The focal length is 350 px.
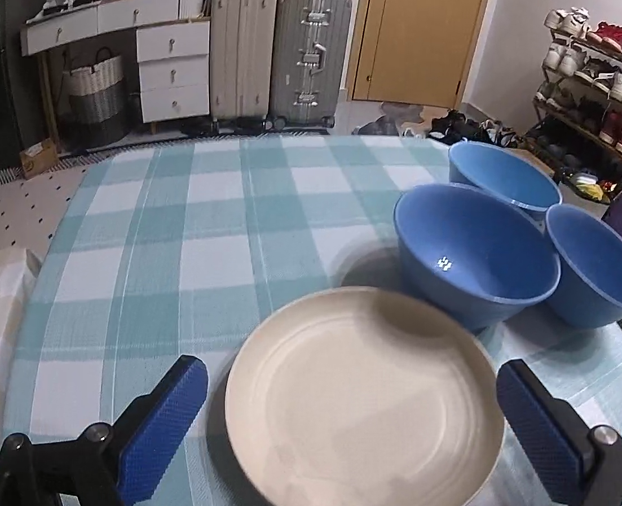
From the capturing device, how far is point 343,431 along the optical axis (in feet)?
0.755

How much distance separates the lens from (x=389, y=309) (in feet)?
0.986

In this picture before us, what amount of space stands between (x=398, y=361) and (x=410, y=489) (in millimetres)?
111

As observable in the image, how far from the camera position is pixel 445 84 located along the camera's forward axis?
2.272 meters

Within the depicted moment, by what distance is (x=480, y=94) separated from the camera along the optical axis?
224.6 centimetres

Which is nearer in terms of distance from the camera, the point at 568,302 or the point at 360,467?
the point at 360,467

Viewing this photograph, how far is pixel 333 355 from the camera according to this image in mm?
277

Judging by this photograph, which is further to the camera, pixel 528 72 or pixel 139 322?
pixel 528 72

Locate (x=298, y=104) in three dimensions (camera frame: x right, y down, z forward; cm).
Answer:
(-7.7, -74.9, 164.1)

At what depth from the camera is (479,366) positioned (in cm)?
24.3

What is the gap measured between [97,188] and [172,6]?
1280mm

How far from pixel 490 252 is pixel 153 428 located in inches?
14.46

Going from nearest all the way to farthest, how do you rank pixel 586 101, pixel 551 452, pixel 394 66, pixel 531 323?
pixel 551 452, pixel 531 323, pixel 586 101, pixel 394 66

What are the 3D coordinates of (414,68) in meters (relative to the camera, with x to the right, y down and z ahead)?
(0.704, -1.325, 2.137)

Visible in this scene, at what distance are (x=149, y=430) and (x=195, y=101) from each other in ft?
5.755

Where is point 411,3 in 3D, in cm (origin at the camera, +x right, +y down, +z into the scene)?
(61.0, -166.0, 178.0)

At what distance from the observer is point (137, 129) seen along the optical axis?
164.9cm

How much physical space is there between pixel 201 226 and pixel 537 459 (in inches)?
15.71

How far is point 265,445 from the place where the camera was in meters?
0.214

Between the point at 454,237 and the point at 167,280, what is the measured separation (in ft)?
1.027

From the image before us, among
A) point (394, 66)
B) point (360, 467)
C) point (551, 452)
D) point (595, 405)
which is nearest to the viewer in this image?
point (551, 452)

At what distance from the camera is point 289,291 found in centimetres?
33.9

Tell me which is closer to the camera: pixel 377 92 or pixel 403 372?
pixel 403 372
